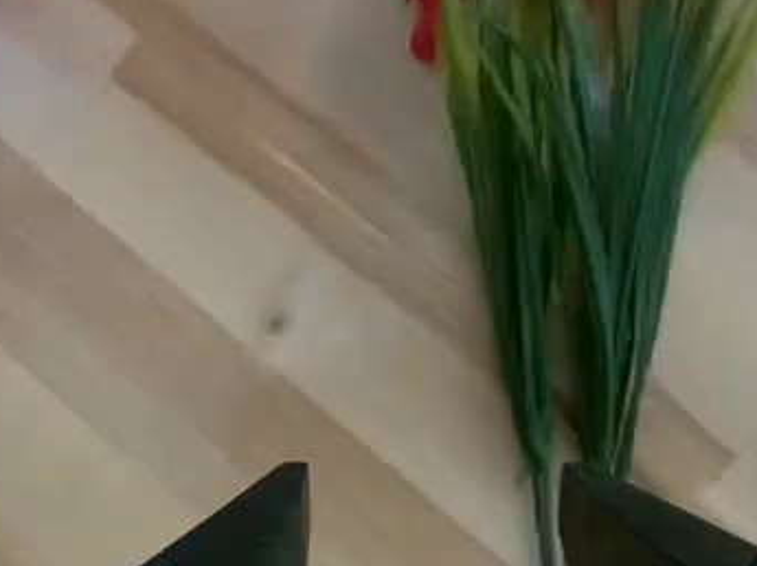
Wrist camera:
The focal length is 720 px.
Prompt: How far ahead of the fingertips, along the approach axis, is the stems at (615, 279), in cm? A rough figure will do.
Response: The stems at (615, 279) is 7 cm ahead.

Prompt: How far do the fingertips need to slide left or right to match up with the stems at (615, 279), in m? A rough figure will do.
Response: Maybe 0.04 m to the right.

